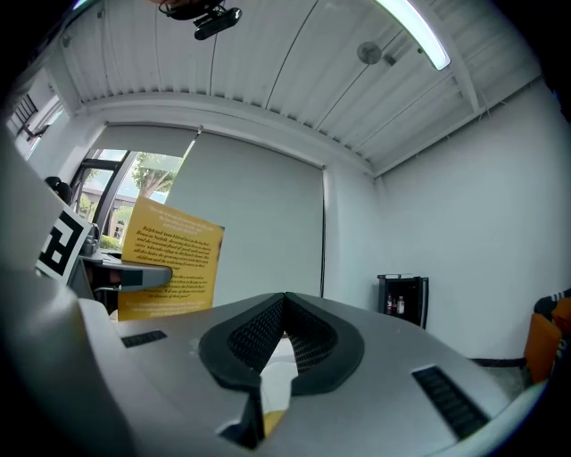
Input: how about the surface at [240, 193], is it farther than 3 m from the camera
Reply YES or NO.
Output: NO
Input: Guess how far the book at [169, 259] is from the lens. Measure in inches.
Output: Depth: 6.1 in.
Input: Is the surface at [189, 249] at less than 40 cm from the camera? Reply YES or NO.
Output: YES
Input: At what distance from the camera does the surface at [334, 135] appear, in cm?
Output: Maybe 169.1 cm.
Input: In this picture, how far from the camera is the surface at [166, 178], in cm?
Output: The depth is 116.1 cm.
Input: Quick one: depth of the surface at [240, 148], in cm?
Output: About 145.9 cm.
